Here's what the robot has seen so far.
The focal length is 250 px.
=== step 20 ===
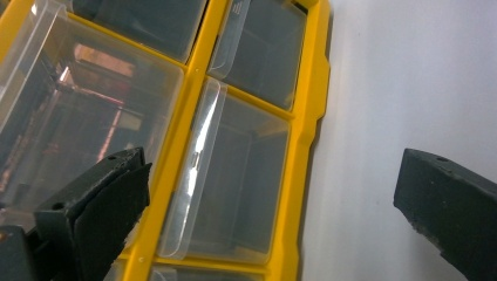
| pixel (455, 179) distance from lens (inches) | 2.7 |
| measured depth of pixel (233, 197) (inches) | 7.0 |
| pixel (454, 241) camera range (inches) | 2.7 |
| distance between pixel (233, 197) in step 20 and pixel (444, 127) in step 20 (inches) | 5.2 |
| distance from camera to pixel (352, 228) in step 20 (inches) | 6.5 |
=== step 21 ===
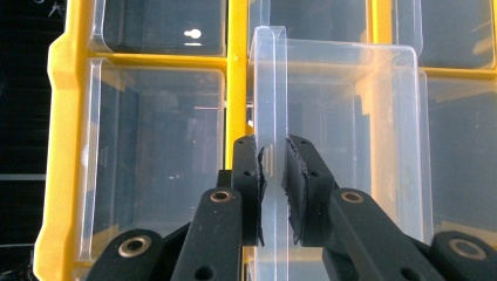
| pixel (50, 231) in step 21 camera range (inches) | 5.4 |
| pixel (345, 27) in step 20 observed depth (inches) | 9.3 |
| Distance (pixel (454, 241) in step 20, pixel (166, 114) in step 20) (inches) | 5.9 |
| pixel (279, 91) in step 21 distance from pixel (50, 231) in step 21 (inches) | 5.7 |
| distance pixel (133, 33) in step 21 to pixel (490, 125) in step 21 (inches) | 9.8 |
